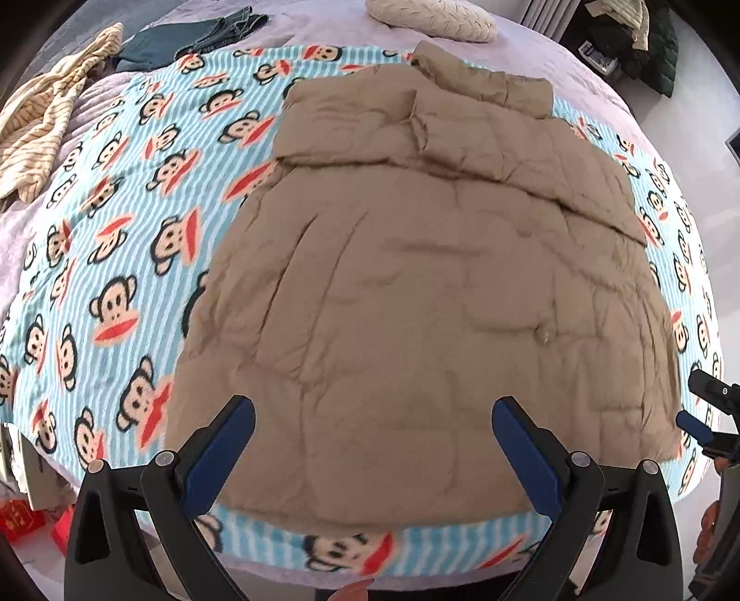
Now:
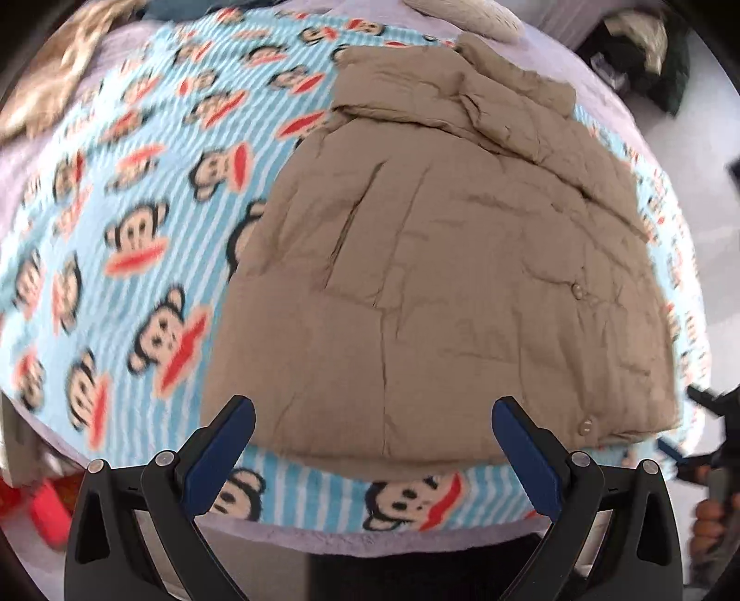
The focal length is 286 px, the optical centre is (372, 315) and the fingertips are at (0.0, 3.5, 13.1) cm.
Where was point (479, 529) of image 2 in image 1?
[426, 577]
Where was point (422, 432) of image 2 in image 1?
[339, 500]
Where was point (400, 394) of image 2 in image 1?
[318, 465]
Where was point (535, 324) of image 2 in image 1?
[476, 386]
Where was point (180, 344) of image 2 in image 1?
[152, 407]
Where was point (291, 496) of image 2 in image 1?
[243, 537]
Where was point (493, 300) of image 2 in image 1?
[423, 365]
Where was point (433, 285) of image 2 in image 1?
[354, 354]
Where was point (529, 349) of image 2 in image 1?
[466, 415]
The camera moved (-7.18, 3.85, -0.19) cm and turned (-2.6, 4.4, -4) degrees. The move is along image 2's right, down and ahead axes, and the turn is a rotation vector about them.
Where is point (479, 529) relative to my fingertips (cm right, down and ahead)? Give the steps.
Match in image 1: (426, 577)
Lens distortion: too large to triangulate
Depth by eye ≈ 18.4 cm
Right of the camera ≈ 9.3 cm
Down from the camera ≈ 18.6 cm
From the fingertips = (right, down, depth) - fingertips = (9.3, 18.6, 18.4) - (0.0, 3.5, 13.1) = (9.3, 15.1, 5.3) cm
If I closed now, would that point be between the fingertips? no
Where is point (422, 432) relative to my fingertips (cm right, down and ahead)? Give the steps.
Match in image 1: (339, 500)
Lens distortion: too large to triangulate
Depth by eye ≈ 16.4 cm
Right of the camera ≈ 3.0 cm
Down from the camera ≈ 7.2 cm
From the fingertips = (right, down, depth) - fingertips = (3.0, 7.2, 16.4) - (0.0, 3.5, 13.1) = (3.0, 3.7, 3.3) cm
If I closed now, would that point be between the fingertips? no
